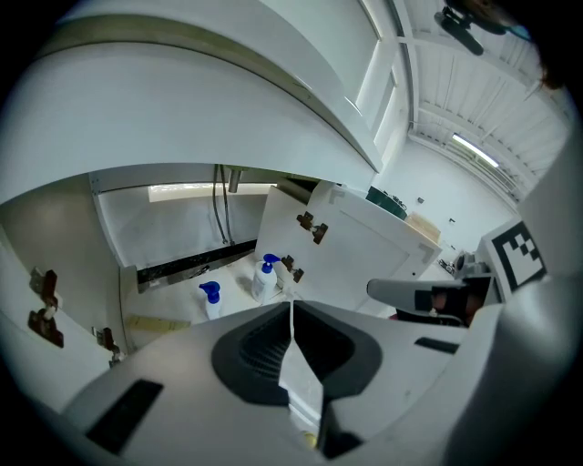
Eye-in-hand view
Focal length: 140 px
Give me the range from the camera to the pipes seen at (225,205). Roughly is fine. 54 centimeters
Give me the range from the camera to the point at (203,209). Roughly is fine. 57 centimeters
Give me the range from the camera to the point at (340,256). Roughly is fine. 35 centimeters
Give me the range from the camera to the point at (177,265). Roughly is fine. 61 centimeters
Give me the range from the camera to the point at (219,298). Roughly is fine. 32 centimeters
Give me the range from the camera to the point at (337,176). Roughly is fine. 29 centimeters
